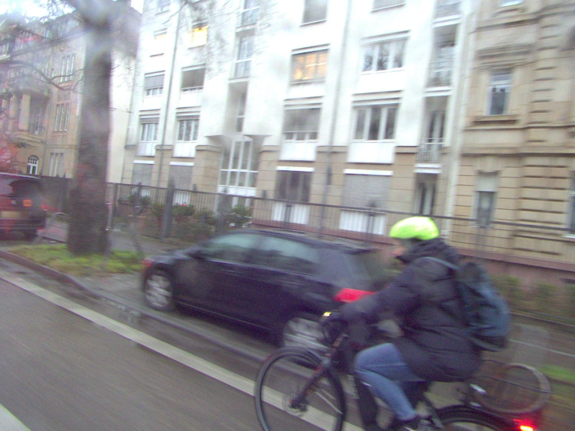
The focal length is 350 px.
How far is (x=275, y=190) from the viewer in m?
17.9

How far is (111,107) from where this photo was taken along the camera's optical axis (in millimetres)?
8292

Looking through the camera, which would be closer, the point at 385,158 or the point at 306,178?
the point at 385,158

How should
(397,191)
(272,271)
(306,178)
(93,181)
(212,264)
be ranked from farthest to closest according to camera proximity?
1. (306,178)
2. (397,191)
3. (93,181)
4. (212,264)
5. (272,271)

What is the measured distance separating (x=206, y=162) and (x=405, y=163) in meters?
11.5

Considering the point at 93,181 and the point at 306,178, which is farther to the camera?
the point at 306,178

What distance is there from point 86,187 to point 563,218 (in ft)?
44.8

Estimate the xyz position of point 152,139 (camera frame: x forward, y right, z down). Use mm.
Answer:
(23975, -8815, -4809)

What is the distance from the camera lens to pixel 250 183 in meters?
21.3

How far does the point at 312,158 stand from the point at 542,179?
9.31 m

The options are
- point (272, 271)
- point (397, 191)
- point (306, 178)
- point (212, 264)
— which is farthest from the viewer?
point (306, 178)

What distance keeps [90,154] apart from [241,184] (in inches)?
488

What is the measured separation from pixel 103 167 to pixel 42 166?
29.5 metres

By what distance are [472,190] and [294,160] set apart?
8200 millimetres

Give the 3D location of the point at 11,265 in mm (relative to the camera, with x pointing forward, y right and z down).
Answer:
(7586, -5661, 1004)

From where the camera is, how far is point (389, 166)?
14.7 meters

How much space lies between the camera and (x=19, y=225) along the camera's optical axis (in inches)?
422

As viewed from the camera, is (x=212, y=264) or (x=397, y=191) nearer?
(x=212, y=264)

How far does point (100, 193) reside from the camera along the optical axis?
314 inches

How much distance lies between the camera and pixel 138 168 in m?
24.4

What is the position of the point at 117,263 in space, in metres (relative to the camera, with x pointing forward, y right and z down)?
(7.84, -3.66, 0.99)

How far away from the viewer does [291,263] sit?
5.92 metres

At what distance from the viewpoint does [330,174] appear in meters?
16.2
